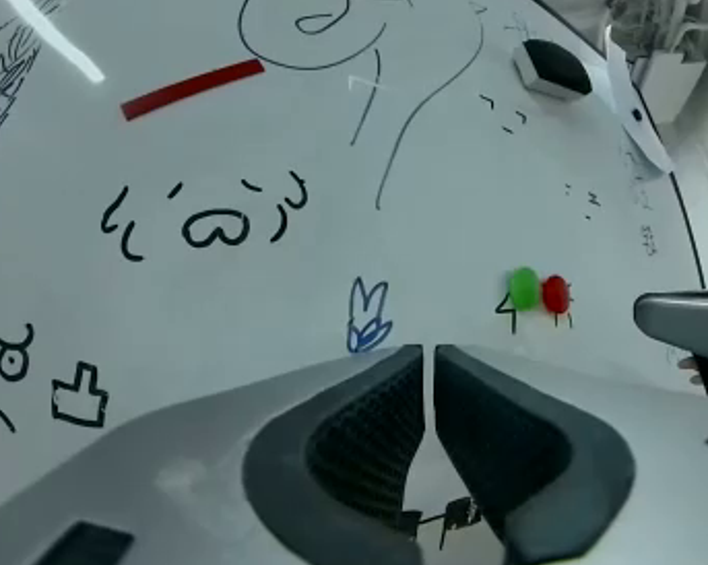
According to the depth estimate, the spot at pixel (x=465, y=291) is 18.6 cm from the camera.
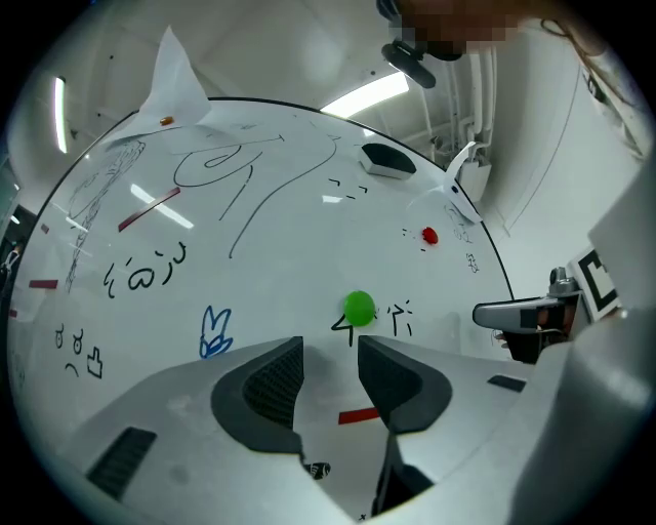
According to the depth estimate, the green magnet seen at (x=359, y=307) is 12.5 cm from the camera.
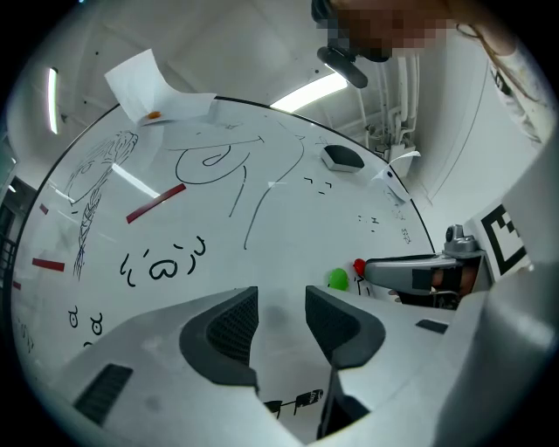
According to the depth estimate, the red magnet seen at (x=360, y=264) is 15.3 cm from the camera.
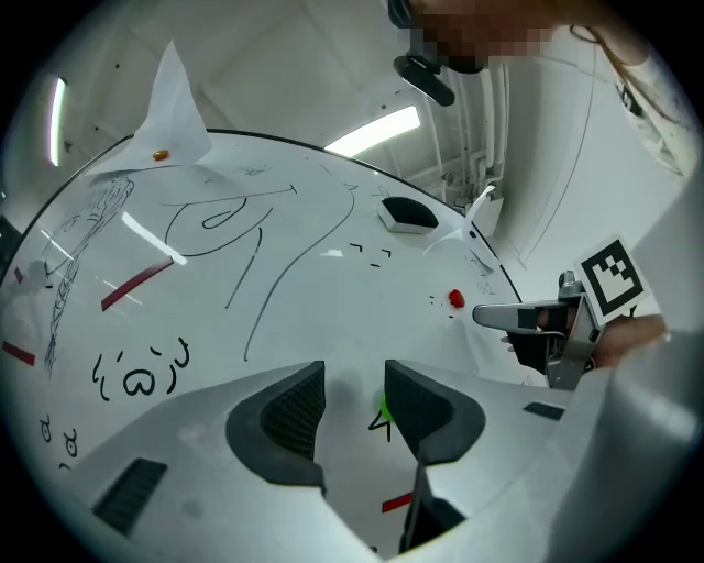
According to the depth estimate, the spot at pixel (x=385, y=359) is 13.7 cm from the camera.
